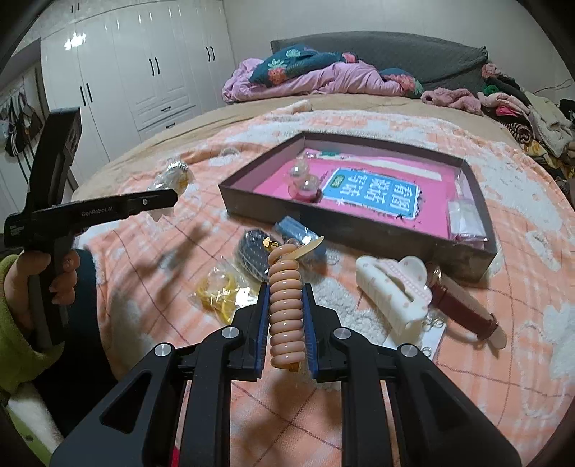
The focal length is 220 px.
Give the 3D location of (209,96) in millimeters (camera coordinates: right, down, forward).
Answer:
(-929, -1701, 2181)

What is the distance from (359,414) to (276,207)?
198 millimetres

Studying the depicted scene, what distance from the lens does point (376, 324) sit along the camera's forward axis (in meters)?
0.15

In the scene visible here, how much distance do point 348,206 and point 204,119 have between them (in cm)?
118.5

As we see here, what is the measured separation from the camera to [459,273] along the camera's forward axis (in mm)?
149

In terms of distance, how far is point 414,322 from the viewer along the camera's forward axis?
108mm

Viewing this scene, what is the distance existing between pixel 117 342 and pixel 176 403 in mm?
189

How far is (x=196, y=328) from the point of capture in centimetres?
16.7

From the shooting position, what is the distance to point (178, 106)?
1919mm

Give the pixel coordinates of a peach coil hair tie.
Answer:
(286, 305)

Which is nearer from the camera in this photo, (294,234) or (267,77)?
(294,234)

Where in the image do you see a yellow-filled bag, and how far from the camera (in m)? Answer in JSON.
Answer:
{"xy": [219, 291], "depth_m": 0.185}

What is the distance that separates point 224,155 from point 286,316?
1.392ft

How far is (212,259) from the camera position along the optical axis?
222 mm

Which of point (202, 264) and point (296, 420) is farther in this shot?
point (202, 264)

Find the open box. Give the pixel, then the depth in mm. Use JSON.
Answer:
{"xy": [259, 205], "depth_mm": 234}

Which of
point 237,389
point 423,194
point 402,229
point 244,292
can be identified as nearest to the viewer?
point 237,389

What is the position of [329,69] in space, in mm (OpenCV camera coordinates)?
(297, -1142, 1171)

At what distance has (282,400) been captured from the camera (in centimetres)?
11.7
